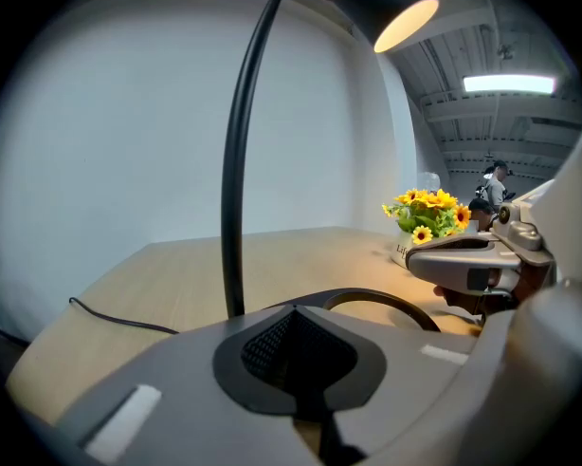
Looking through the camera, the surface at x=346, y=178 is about 34.4 inches away.
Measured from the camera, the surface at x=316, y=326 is 3.0 inches away.
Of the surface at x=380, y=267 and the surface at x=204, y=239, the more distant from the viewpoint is the surface at x=204, y=239.
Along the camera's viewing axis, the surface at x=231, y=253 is 3.4 inches out.
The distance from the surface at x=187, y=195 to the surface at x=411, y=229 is 27.5 inches.
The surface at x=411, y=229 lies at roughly 9.0 inches from the camera.
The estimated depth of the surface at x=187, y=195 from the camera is 18.8 inches.
